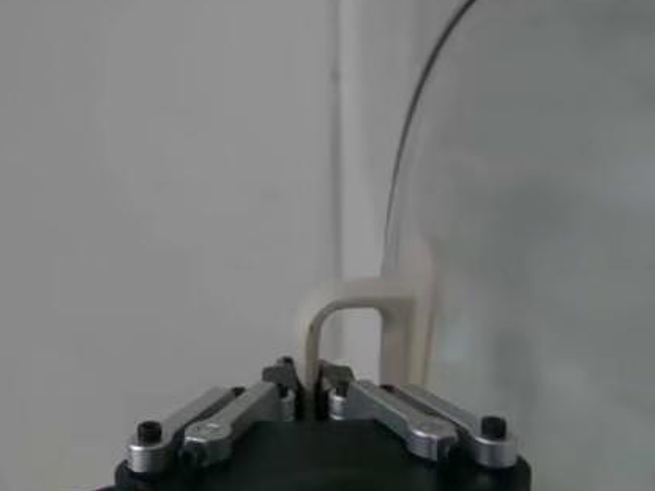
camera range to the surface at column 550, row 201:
21.1 cm
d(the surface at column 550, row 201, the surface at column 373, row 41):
22.7 cm
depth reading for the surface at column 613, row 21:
17.5 cm
